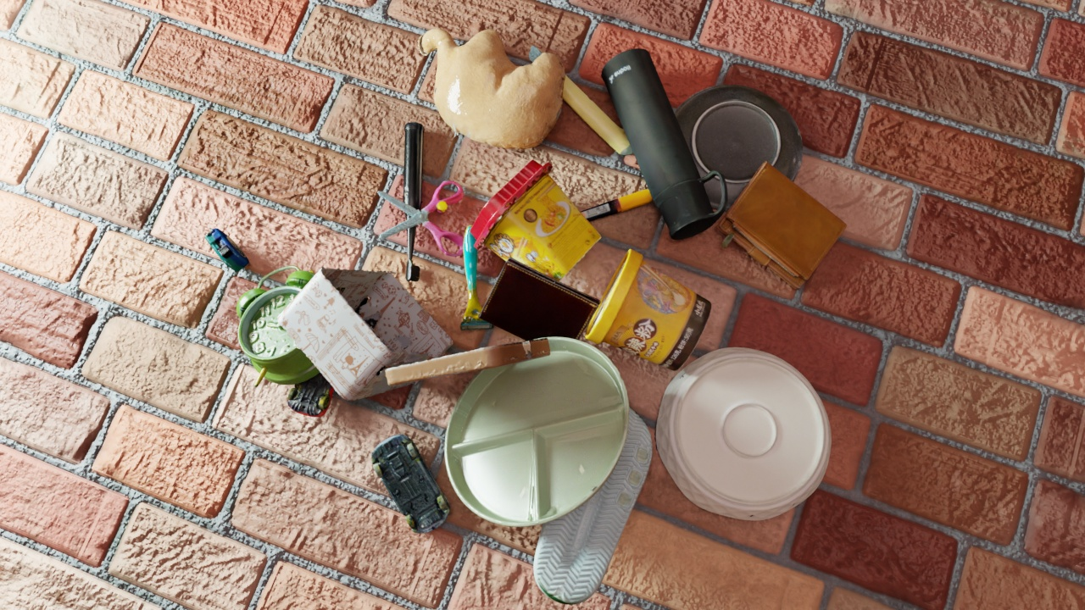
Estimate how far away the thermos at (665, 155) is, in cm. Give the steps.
Edge pixels: (617, 54), (708, 228)
Real size across the line of sight ≈ 24.7 cm
Size in the image = √((708 - 617)² + (228 - 54)²) = 196 px
Focal length ≈ 780 px
Distance from the camera = focal length × real size / size in the image = 780 × 24.7 / 196 = 98.3 cm
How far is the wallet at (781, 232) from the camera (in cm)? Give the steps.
Edge pixels: (739, 196), (822, 260)
Real size across the line of sight ≈ 12.9 cm
Size in the image = √((822 - 739)² + (260 - 196)²) = 105 px
Distance from the camera = focal length × real size / size in the image = 780 × 12.9 / 105 = 95.8 cm
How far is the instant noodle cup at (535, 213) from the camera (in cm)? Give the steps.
Edge pixels: (474, 238), (551, 164)
Real size across the line of sight ≈ 12.9 cm
Size in the image = √((551 - 474)² + (238 - 164)²) = 107 px
Distance from the camera = focal length × real size / size in the image = 780 × 12.9 / 107 = 94.0 cm
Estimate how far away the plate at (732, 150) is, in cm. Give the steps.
Edge pixels: (693, 94), (735, 200)
Real size across the line of sight ≈ 14.7 cm
Size in the image = √((735 - 693)² + (200 - 94)²) = 114 px
Distance from the camera = focal length × real size / size in the image = 780 × 14.7 / 114 = 100.6 cm
